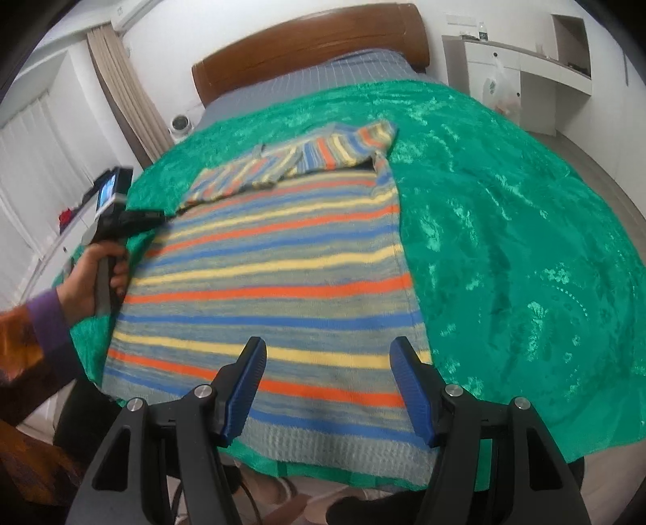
**Question:** What distance is the striped sweater at (267, 279) from the camera at in cm?
**Answer:** Somewhere near 21.8 centimetres.

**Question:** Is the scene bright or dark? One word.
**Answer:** Bright

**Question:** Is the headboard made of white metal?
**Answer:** No, it's brown and looks wooden.

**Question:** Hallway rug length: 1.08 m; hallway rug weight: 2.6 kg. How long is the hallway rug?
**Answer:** The hallway rug is 1.08 m long.

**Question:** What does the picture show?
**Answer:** A striped garment lies on a green cover on a bed, with black and blue gripper jaws in front and a person's hand holding a black device at the left.

